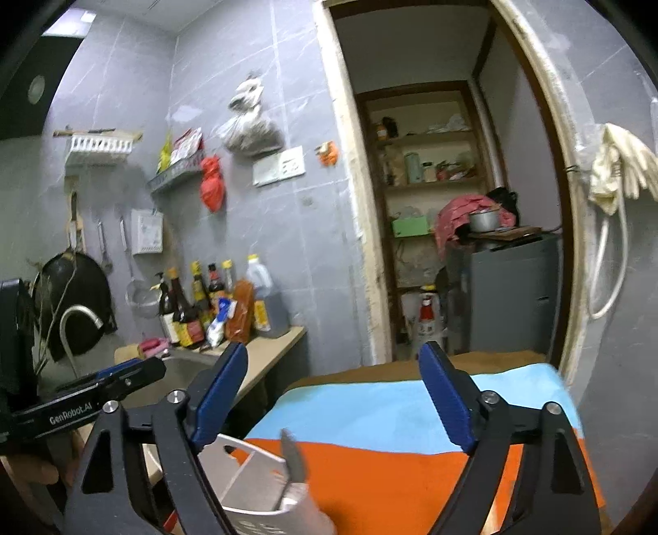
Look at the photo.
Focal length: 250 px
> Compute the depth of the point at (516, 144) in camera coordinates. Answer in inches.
40.5
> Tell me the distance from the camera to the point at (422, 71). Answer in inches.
55.3
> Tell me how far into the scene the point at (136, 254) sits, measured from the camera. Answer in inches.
28.2
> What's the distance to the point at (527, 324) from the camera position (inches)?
35.4
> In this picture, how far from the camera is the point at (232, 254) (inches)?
32.6
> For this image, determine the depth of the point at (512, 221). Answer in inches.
49.1
